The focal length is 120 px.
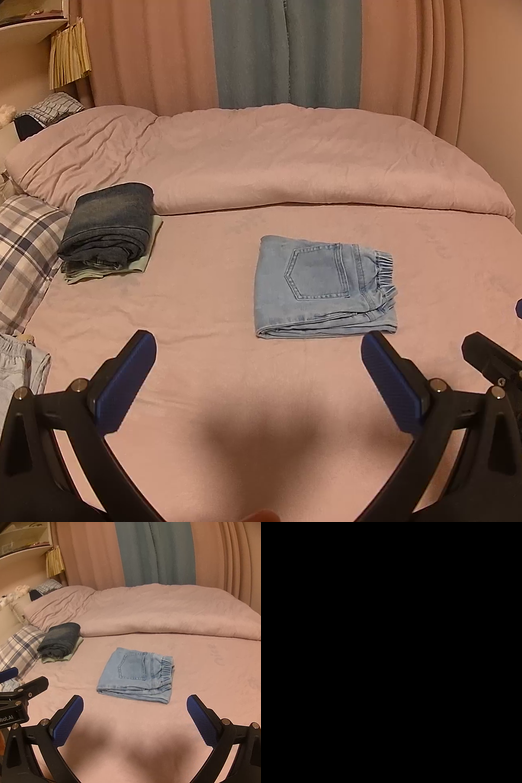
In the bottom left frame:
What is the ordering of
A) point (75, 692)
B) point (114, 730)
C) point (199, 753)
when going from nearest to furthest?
point (199, 753), point (114, 730), point (75, 692)

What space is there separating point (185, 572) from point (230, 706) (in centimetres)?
135.4

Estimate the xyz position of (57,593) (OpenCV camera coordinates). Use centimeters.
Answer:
(-70.5, -57.9, 96.3)

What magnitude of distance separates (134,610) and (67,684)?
0.552 m

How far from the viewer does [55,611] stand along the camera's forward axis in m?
0.871

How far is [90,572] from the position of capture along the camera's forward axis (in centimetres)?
125.1

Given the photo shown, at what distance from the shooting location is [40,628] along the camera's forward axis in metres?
0.767

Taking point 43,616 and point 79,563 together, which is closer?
point 43,616

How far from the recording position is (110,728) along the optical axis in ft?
0.974

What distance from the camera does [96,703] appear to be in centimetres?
37.2

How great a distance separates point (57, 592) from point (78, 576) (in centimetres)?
52.4

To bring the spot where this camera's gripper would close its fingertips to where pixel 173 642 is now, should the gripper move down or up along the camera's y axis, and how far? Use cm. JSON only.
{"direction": "up", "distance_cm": 8.9}

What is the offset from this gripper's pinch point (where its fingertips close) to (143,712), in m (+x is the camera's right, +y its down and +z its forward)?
(0.030, 0.124, 0.195)

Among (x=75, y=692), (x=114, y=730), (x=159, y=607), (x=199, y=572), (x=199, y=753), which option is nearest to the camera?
(x=199, y=753)

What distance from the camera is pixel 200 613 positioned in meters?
0.560

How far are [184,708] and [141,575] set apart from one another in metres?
1.307

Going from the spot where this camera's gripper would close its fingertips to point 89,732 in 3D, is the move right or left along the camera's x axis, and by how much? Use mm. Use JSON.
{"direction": "left", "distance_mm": 127}

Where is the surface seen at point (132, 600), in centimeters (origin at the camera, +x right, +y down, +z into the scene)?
(1.4, -39.6, 89.6)

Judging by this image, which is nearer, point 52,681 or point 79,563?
point 52,681

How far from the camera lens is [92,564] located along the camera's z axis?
1174 mm

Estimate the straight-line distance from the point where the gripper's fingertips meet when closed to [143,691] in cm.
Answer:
25.8

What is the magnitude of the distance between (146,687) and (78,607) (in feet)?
3.119

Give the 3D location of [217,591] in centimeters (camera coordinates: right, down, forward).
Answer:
(81.0, -59.2, 86.7)

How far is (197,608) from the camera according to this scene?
629 mm

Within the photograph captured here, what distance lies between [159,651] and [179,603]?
0.433m

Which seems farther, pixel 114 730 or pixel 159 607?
pixel 159 607

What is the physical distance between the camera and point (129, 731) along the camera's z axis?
0.282 metres
